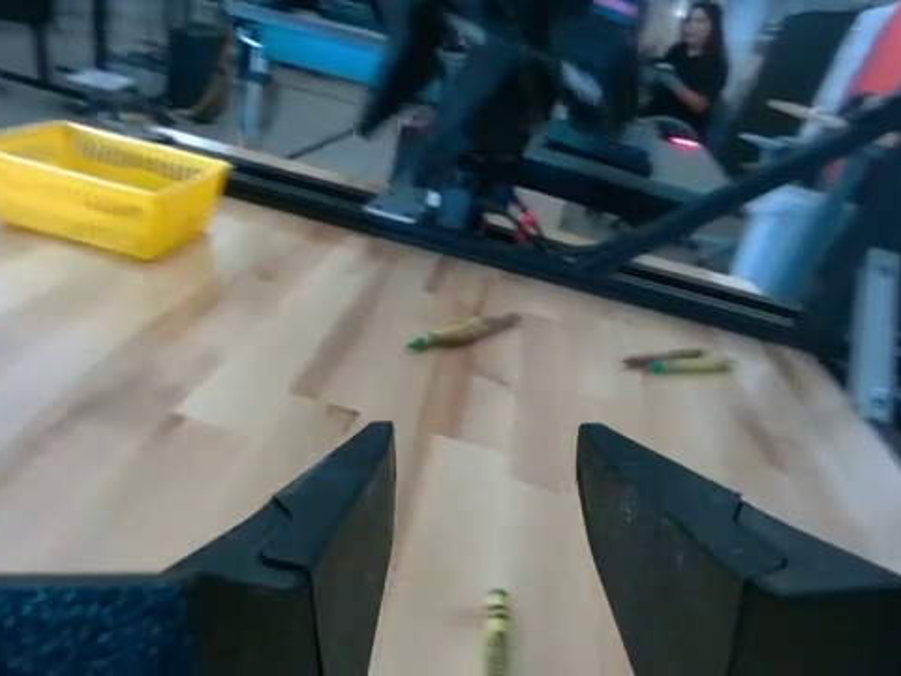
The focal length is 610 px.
<question>Starting at the gripper's fingertips, how far do you go along each camera axis (x forward, y left, z up) to get to the yellow-green crayon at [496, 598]? Answer in millimetres as x, y, z.</question>
<answer>(134, -15, -83)</answer>
